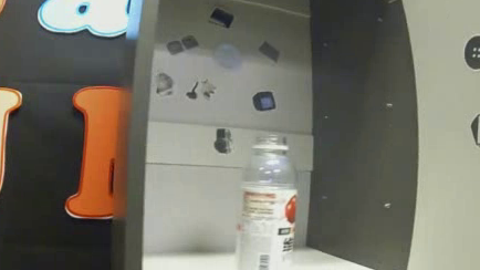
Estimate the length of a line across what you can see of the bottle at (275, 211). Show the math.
Actual size: about 6.0 cm
Endpoints: (240, 208), (296, 213)
Size in pixels = sqrt((296 - 240)^2 + (213 - 208)^2) = 56 px
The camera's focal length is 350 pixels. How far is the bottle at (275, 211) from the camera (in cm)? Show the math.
Distance = focal length * actual size / size in pixels = 350 * 6.0 / 56 = 37.5 cm
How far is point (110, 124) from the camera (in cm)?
66.3
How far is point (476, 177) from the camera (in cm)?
29.7
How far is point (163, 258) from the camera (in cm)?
54.0
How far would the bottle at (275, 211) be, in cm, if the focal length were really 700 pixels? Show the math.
Distance = focal length * actual size / size in pixels = 700 * 6.0 / 56 = 75.0 cm
